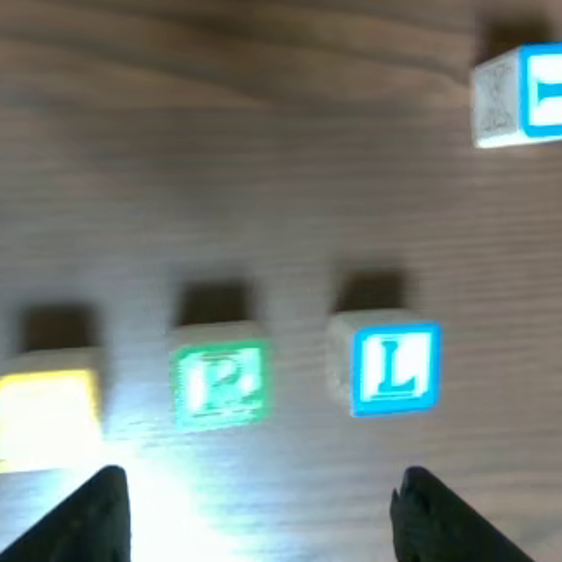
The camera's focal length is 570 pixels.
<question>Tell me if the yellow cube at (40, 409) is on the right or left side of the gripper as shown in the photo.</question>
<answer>Left</answer>
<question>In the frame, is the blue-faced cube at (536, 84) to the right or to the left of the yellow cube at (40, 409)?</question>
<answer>Right</answer>
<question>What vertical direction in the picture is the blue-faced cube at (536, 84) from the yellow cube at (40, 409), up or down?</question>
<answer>Up</answer>
